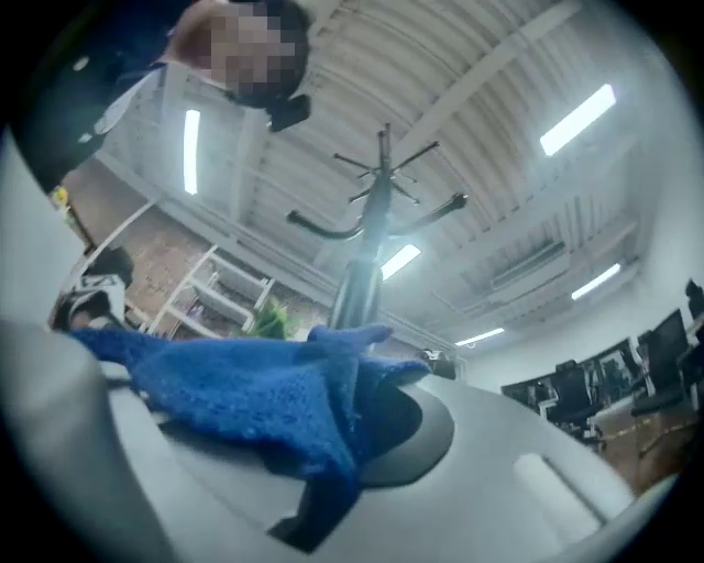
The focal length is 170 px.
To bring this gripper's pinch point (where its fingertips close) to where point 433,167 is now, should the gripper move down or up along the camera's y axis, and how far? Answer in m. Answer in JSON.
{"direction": "up", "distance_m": 1.330}

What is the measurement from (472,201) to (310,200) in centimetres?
223.5

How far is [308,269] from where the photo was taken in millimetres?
2809

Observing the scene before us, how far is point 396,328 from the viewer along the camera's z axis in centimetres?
374.9

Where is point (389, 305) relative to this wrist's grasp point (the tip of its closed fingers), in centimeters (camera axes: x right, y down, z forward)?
(70.8, 52.9, 323.7)

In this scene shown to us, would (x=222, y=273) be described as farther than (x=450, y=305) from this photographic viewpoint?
No

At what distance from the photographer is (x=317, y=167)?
189.4cm

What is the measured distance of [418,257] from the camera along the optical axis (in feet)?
8.727

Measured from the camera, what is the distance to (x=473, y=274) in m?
2.609

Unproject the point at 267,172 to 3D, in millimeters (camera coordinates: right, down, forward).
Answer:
(-1290, -1538, 2020)

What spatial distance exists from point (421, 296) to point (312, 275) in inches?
88.51

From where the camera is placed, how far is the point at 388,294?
3453mm

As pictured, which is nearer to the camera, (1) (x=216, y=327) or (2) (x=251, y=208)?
(1) (x=216, y=327)

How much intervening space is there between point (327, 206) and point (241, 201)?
136.4 cm

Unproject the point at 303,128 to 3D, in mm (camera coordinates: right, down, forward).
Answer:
(-632, -1780, 1531)

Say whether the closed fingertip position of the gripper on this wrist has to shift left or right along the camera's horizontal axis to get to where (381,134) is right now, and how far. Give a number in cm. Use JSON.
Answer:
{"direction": "right", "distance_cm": 7.6}

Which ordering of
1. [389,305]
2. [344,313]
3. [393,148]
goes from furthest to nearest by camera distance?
[389,305], [393,148], [344,313]

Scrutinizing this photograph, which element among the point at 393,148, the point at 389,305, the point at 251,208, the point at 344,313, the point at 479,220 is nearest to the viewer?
the point at 344,313

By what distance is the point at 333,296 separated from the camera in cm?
325.4

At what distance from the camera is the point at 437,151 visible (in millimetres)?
1477

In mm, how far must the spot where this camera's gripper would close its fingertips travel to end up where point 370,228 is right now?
203

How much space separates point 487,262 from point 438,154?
191.9 centimetres

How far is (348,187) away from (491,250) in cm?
211.8

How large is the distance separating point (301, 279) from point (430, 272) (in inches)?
93.90

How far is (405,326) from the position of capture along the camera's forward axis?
3.580m

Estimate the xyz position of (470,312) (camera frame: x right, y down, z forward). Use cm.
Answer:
(238.4, 75.1, 301.8)

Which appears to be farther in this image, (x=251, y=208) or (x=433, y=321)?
(x=433, y=321)
